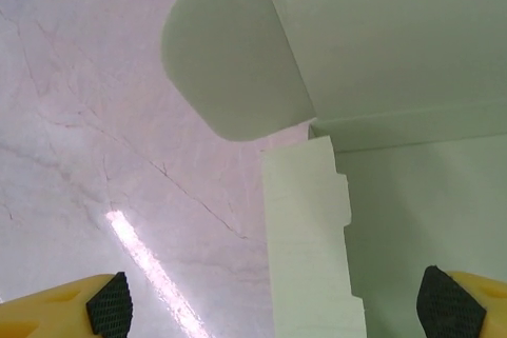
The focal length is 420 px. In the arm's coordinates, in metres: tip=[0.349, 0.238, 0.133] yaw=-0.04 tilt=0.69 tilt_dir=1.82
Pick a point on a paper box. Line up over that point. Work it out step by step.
Paper box: at (476, 127)
Where the gripper would land: (333, 255)
Offset right in the picture ≈ 0.068 m
Offset up in the picture ≈ 0.057 m
Picture right, in the arm's axes = (cos(yaw), sin(yaw)) = (cos(-0.04), sin(-0.04)) = (0.999, -0.040)
Picture up, in the arm's axes = (-sin(yaw), cos(yaw)) = (0.040, 0.999)
Move = offset right · picture right + offset up · picture up = 0.068 · (0.999, -0.040) + 0.057 · (0.040, 0.999) = (0.070, 0.054) m
Goal = tip + move = (0.349, 0.238) + (0.070, 0.054) = (0.419, 0.292) m
Length of the move = √(0.070² + 0.054²) = 0.088 m
Lined up before moving (within 0.02 m)? 0.088 ≥ 0.02, so no
